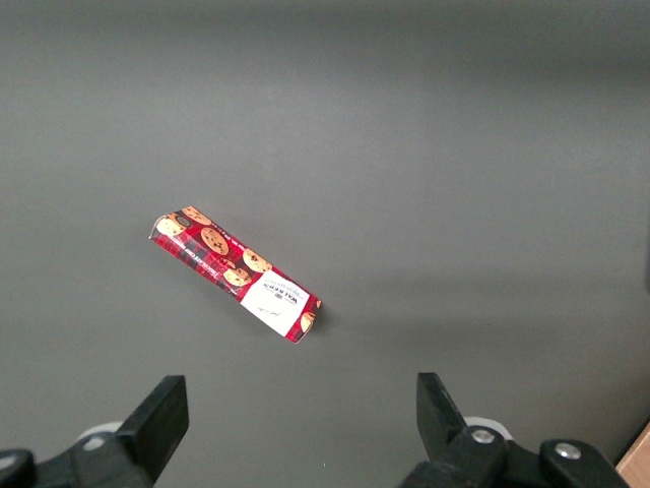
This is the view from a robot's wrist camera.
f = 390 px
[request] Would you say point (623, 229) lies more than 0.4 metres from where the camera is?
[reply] yes
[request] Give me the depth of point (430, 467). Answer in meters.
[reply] 0.082 metres
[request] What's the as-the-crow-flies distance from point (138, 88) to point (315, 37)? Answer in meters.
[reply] 0.243 metres
